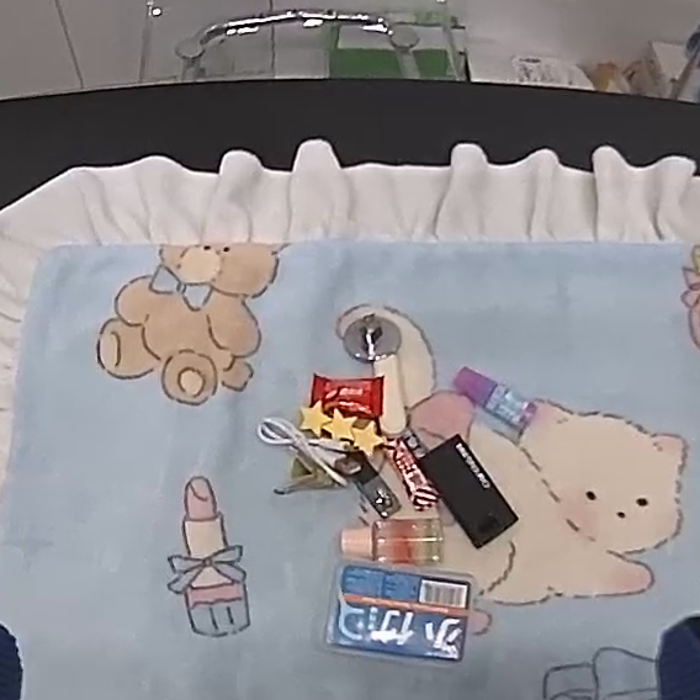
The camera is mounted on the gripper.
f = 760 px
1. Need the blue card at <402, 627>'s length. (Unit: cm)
7.6 centimeters
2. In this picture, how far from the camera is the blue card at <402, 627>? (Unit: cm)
41.3 centimeters
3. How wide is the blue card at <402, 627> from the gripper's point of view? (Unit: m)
0.051 meters
